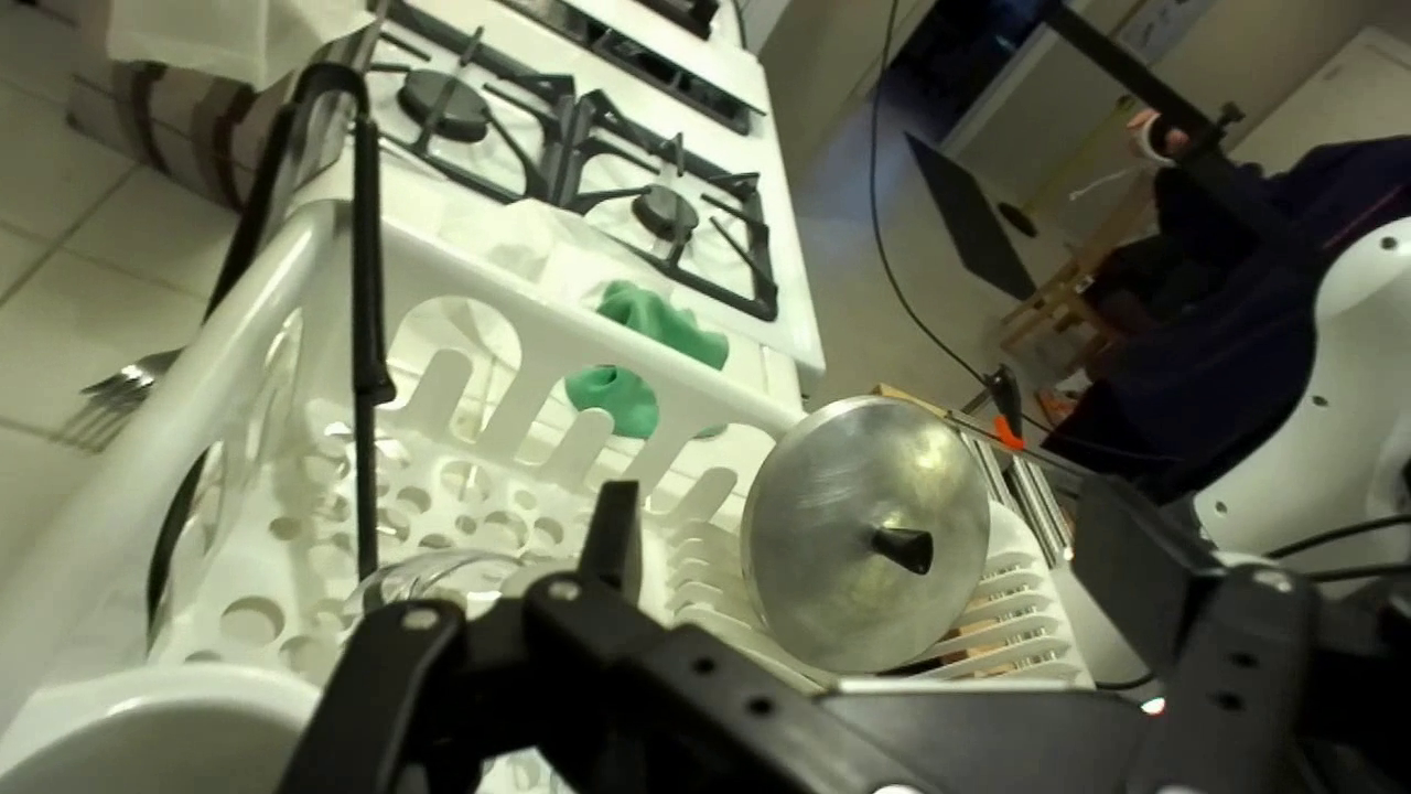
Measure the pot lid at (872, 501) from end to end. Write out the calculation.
Real size: about 15.5 cm
Opposite edges: (830, 672), (898, 399)
Size in pixels = sqrt((898 - 830)^2 + (672 - 399)^2) = 281 px
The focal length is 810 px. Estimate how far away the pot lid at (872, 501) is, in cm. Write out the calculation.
Depth = focal length * real size / size in pixels = 810 * 15.5 / 281 = 44.7 cm
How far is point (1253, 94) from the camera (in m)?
4.053
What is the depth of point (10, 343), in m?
0.361
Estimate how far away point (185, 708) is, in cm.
21.2
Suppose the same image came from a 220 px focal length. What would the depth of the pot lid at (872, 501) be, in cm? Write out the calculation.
Depth = focal length * real size / size in pixels = 220 * 15.5 / 281 = 12.1 cm
